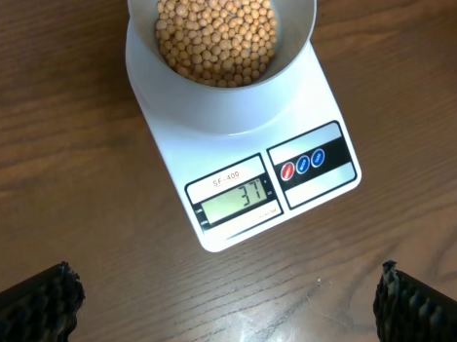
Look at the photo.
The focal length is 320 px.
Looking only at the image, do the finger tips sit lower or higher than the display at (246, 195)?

lower

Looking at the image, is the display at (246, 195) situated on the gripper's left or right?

right

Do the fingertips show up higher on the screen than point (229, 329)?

yes

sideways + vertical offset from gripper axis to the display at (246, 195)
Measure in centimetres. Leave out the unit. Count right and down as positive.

(1.3, 5.7)

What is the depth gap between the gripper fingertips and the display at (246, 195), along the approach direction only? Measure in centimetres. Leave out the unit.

15.5

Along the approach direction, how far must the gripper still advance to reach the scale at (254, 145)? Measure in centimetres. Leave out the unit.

17.2

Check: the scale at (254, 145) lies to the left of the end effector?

no

